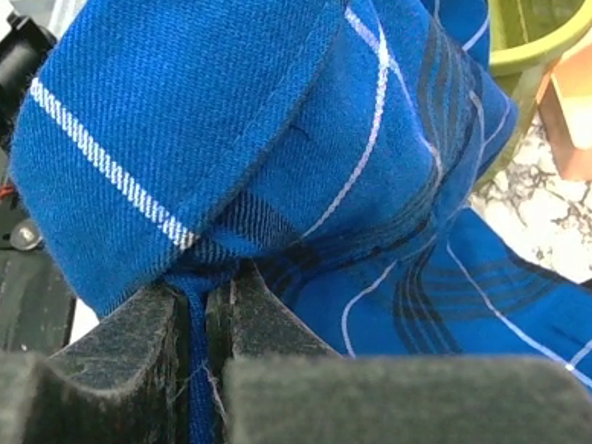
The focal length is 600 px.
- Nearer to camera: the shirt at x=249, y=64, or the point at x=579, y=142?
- The shirt at x=249, y=64
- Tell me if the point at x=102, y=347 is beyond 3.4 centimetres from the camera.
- Yes
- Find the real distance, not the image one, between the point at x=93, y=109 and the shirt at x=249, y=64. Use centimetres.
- 3 centimetres
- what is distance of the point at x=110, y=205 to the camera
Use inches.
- 4 inches
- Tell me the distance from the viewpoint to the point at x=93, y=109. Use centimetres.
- 10 centimetres
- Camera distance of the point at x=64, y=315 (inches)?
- 18 inches
